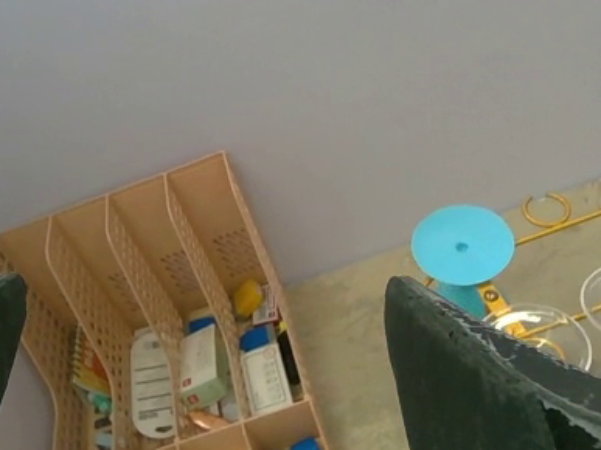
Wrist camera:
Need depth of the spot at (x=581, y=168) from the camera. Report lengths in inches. 36.4
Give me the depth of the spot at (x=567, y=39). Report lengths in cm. 77.4
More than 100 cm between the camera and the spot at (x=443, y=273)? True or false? false
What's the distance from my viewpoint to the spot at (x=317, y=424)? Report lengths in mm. 693
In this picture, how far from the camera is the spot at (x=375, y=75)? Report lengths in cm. 74.7
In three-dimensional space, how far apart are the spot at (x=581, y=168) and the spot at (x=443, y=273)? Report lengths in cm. 56.1
